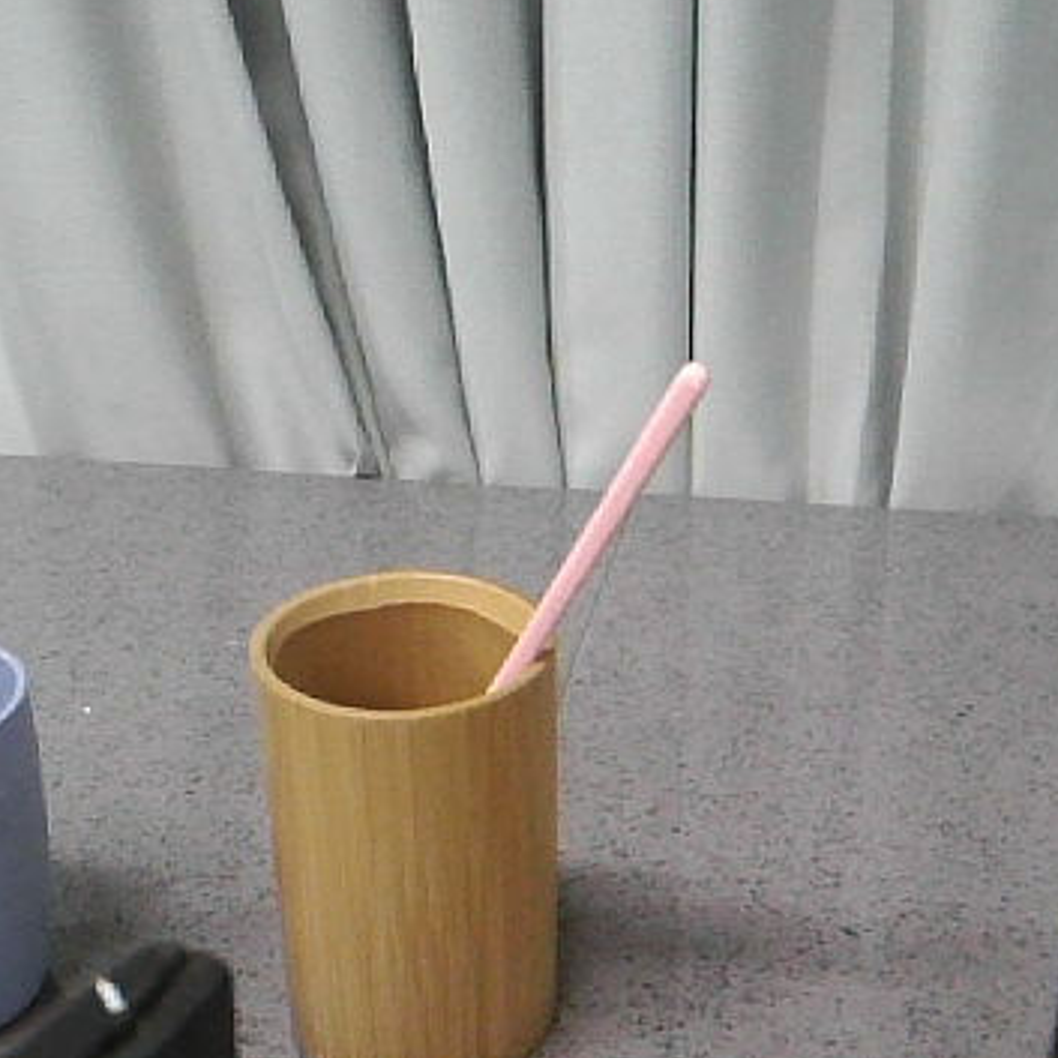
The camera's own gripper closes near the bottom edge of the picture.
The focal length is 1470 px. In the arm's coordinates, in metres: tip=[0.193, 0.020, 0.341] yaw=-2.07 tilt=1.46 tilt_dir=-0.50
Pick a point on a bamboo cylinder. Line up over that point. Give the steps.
Bamboo cylinder: at (409, 777)
Spot straight below the gripper: below the picture
Error right in the picture ≈ -0.059 m
Error up in the picture ≈ 0.224 m
Picture right, in the arm's axes = (cos(yaw), sin(yaw)) = (cos(-2.07), sin(-2.07)) = (-0.479, -0.878)
Picture up, in the arm's axes = (-sin(yaw), cos(yaw)) = (0.878, -0.479)
Move = error right · picture right + error up · picture up = -0.059 · (-0.479, -0.878) + 0.224 · (0.878, -0.479) = (0.225, -0.055) m
Target = tip + move = (0.193, 0.020) + (0.225, -0.055) = (0.418, -0.035) m
Distance to move = √(0.225² + (-0.055)²) = 0.232 m
Lined up already (within 0.02 m)? 0.232 ≥ 0.02, so no
